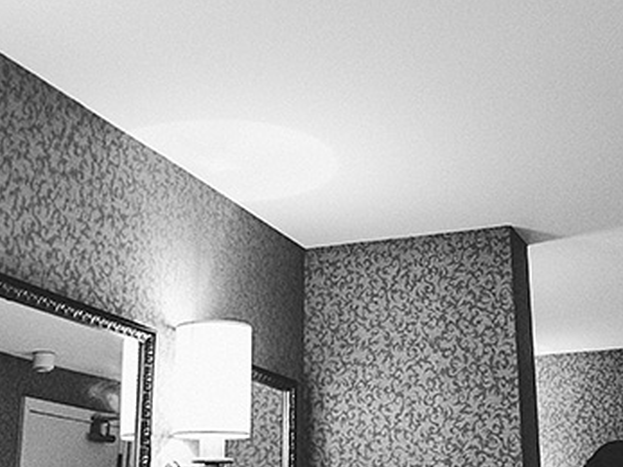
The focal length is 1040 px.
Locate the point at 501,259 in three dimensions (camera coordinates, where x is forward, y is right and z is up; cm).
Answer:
(361, 65, -9)

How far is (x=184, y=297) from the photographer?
3009 mm

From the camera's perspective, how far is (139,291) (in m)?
2.80

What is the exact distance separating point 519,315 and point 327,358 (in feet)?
2.28

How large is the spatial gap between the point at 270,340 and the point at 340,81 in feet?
4.11

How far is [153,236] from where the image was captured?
2.90 meters

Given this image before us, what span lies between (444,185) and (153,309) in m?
0.99

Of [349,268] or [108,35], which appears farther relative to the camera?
[349,268]

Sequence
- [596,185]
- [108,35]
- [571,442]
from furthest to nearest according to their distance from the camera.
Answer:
[571,442] > [596,185] > [108,35]

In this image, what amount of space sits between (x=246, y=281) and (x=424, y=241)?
2.32 feet

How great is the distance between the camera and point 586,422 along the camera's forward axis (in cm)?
589

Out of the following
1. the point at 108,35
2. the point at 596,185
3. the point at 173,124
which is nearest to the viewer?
the point at 108,35

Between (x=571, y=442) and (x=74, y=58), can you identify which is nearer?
(x=74, y=58)

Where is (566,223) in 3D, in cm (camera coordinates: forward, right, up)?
(362, 87, 4)

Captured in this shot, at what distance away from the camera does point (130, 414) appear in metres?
2.67

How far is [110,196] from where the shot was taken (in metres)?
2.72

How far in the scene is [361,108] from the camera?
8.78 ft

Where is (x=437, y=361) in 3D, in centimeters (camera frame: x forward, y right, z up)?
(360, 43, -44)

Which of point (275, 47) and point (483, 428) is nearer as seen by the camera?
point (275, 47)

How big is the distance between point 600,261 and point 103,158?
7.21ft

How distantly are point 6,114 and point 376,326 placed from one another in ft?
5.77

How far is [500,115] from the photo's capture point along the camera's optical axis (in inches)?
107

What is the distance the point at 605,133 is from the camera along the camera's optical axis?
285 cm
